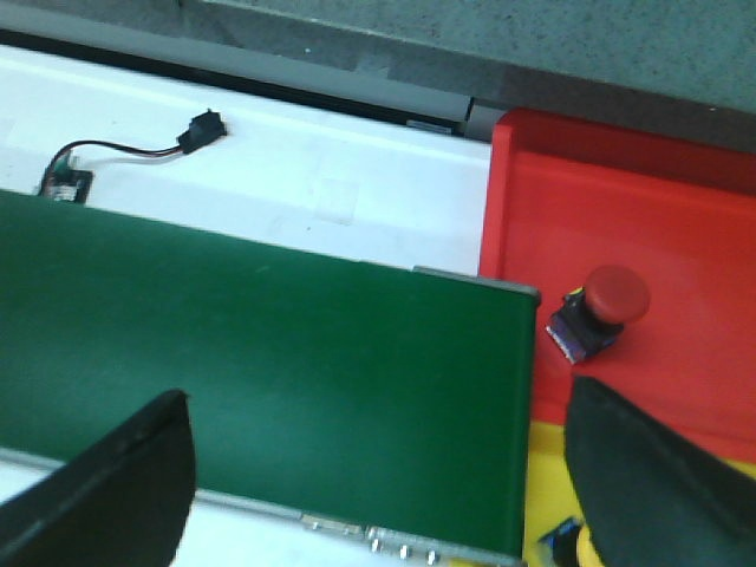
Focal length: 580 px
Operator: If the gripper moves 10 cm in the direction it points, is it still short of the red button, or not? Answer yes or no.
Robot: yes
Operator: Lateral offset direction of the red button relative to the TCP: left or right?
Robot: right
